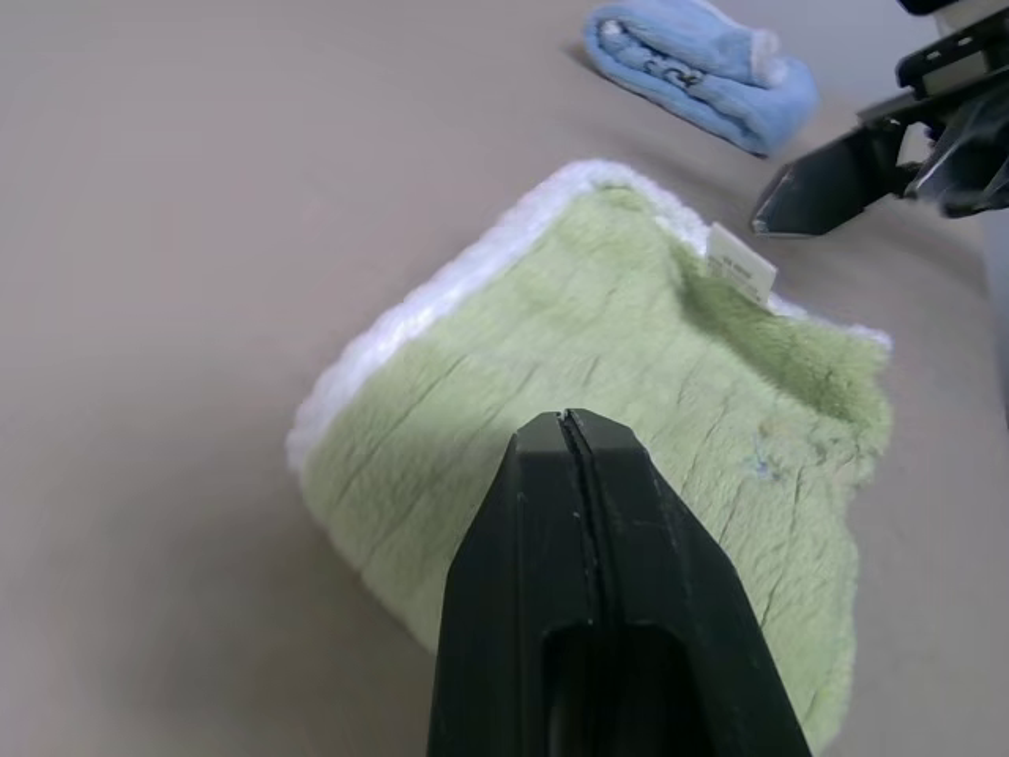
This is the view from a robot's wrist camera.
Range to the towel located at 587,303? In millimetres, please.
Approximately 151 millimetres
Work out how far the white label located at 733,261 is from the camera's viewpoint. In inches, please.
Approximately 6.6 inches
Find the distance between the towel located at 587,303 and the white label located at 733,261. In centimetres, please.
Approximately 4.7 centimetres
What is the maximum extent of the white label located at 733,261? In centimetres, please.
Approximately 2.1 centimetres
